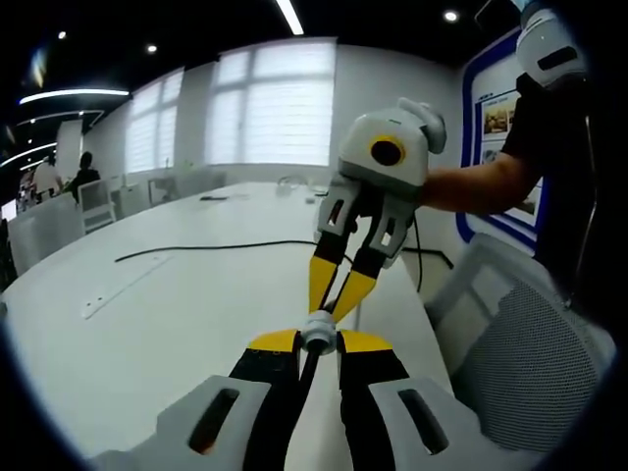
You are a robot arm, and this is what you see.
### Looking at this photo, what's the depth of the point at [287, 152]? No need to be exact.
242 centimeters

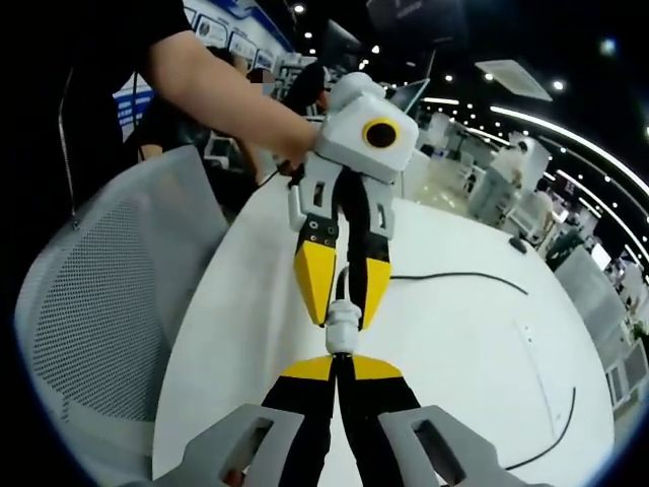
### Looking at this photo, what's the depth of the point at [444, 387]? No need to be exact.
20 centimeters

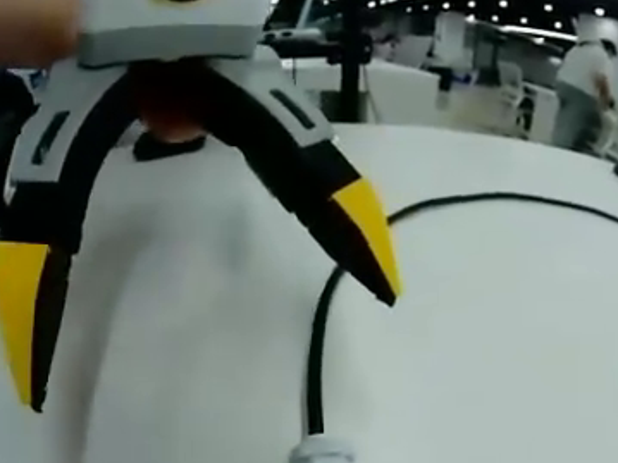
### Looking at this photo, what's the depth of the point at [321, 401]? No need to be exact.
13 centimeters

